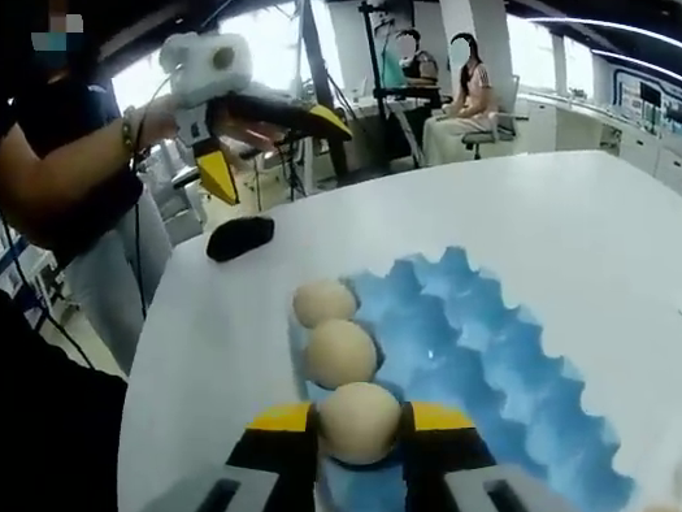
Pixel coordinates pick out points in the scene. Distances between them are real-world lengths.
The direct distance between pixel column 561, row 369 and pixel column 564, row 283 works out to 4.9 in.
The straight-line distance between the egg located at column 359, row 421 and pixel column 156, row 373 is 8.6 in.
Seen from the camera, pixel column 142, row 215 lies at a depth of 22.9 in.
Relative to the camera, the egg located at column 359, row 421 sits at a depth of 3.7 in.
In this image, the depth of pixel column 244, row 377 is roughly 7.4 in.
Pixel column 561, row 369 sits 4.3 in from the camera.
